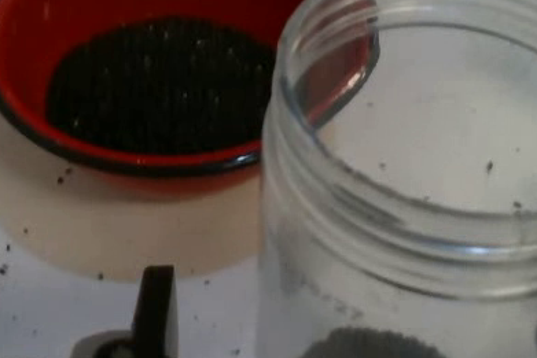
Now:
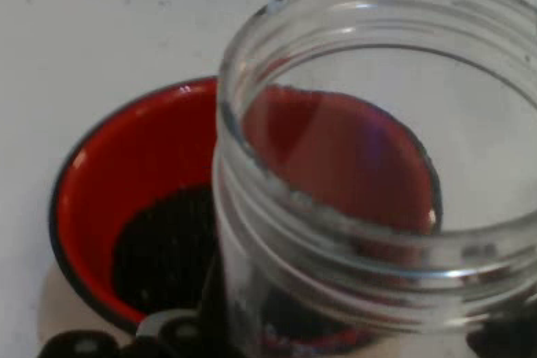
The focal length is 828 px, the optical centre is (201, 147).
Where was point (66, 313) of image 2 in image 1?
[2, 145]
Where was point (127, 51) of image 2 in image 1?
out of view
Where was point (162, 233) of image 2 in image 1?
[98, 68]
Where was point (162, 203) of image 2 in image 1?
[99, 39]
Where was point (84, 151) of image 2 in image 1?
out of view
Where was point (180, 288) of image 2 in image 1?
[113, 119]
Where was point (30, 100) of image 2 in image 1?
out of view
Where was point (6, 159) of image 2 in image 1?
out of view
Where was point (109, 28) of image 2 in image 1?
out of view
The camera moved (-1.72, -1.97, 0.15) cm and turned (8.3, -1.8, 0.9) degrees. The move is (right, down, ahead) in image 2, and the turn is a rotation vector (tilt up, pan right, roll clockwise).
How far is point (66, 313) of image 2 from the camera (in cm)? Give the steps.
Match in image 1: (2, 145)
Lens distortion: small
Corrected for the turn = (2, 145) rotated by (-8.3, 1.8, -0.9) degrees = (28, 268)
Shift in y = 268 - 313 = -45 px
Pixels from centre = 268 - 147 = 121 px
Depth = (focal length · move down - pixels from centre · move ahead) / shift = (828 · (-1.97) - 121 · 0.15) / (-45) = (-1631.16 - 18.15) / (-45) = -1649.31 / (-45) = 36.7 cm
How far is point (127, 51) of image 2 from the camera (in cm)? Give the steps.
Match in image 1: out of view, so can't triangulate
Depth ≈ 52.0 cm
